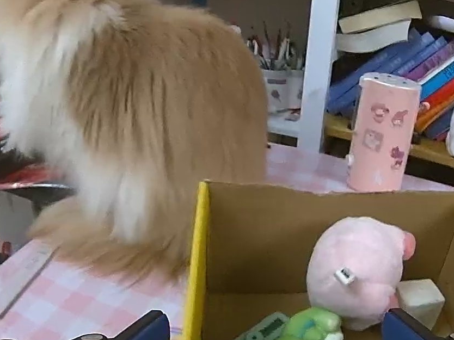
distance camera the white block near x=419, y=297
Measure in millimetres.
Around 311 mm.
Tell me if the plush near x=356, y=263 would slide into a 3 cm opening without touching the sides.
Nope.
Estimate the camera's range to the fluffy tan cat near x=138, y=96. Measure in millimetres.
Around 339 mm.
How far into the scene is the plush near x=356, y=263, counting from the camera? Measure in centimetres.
Around 27.3 cm.
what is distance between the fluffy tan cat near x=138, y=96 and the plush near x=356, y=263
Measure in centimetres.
Around 23.6 cm.
